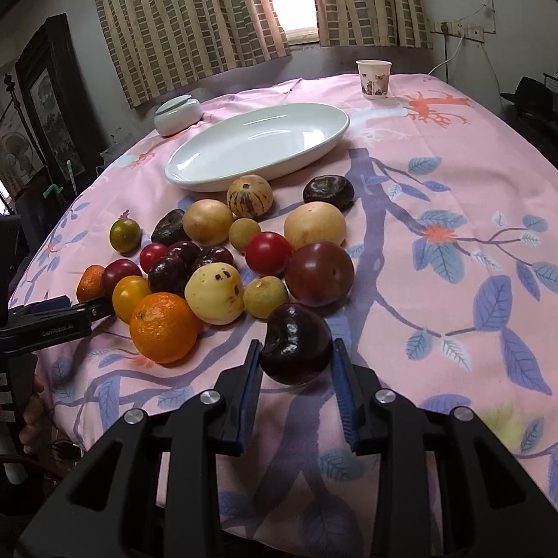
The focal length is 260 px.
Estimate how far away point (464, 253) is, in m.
0.16
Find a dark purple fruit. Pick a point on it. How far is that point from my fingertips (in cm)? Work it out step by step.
Where the fingertips would meet: at (300, 353), depth ≈ 12.9 cm
Dark purple fruit: at (295, 344), depth ≈ 10.7 cm
Ahead = object depth - fingertip depth = 10.7 - 12.9 = -2.2 cm
Right of the fingertips ≈ -0.2 cm
Down from the fingertips ≈ -1.0 cm
Total distance = sqrt(ahead^2 + right^2 + down^2) = sqrt((-2.2)^2 + (-0.2)^2 + (-1.0)^2) = 2.4 cm
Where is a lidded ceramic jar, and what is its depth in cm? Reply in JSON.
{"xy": [178, 114], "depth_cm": 52.8}
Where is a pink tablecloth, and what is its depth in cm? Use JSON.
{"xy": [495, 180], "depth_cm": 20.3}
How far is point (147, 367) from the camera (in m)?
0.15
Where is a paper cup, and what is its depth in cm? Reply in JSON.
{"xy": [374, 78], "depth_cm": 39.6}
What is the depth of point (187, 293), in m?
0.15
